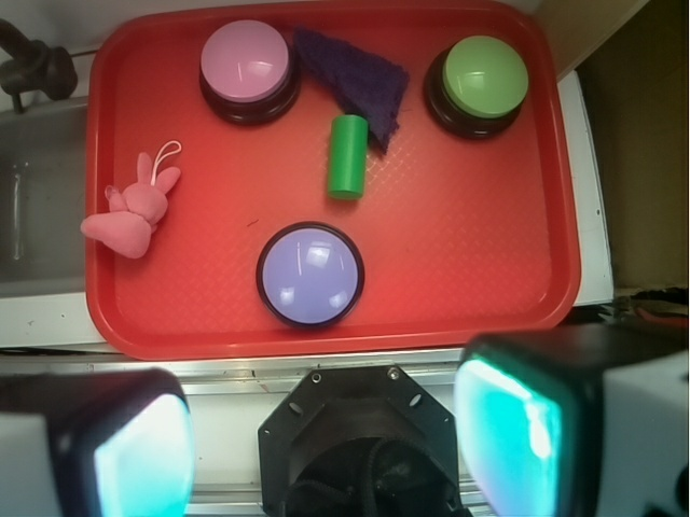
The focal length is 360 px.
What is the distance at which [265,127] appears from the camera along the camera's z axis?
34.6cm

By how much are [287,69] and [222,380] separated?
292 mm

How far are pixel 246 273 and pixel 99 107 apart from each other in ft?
0.740

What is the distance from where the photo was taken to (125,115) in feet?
1.147

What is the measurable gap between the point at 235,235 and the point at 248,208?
2.9 centimetres

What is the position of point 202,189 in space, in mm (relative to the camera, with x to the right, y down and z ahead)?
(-122, -73, 343)

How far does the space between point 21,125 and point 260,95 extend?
0.949 feet

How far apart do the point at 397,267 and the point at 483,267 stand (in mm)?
82

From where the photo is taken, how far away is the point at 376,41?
0.345 meters

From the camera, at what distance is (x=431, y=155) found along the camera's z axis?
0.338 meters

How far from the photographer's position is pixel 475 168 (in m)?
0.337

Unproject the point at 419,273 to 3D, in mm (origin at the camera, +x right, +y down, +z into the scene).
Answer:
(85, 9, 330)

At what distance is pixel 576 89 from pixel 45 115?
56.4 cm

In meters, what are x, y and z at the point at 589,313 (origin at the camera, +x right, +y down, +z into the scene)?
(0.250, 0.048, 0.326)

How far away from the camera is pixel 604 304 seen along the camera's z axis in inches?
12.85

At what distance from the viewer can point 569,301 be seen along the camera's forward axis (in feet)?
1.029

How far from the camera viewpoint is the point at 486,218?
1.097ft

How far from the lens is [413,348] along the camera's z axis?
12.68 inches
